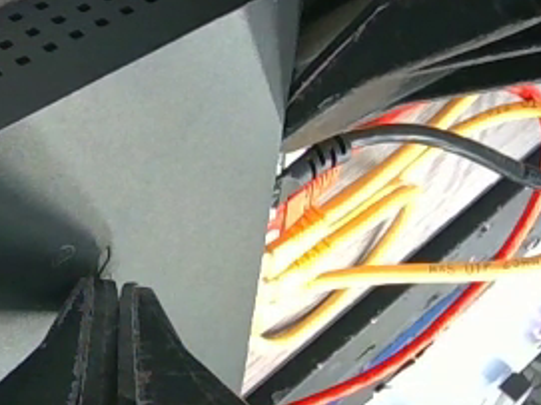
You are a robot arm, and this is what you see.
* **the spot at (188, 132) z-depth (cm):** 13.9
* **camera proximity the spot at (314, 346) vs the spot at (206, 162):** spot at (206, 162)
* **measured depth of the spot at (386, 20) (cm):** 13.2
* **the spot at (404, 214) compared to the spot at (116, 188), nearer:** spot at (116, 188)
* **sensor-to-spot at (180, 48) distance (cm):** 12.3
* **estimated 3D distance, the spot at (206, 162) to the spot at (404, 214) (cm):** 17.9
